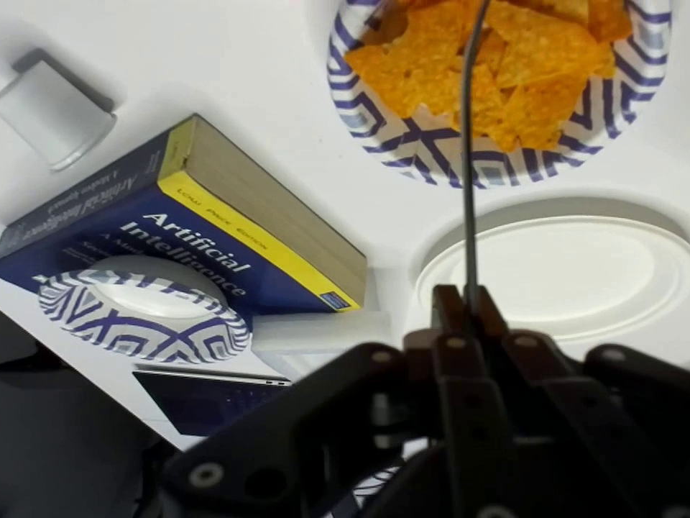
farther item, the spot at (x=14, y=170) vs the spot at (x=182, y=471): the spot at (x=14, y=170)
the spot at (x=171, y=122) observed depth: 33.0 centimeters
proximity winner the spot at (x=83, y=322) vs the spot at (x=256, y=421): the spot at (x=256, y=421)
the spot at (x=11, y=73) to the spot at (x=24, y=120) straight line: 4.6 centimeters
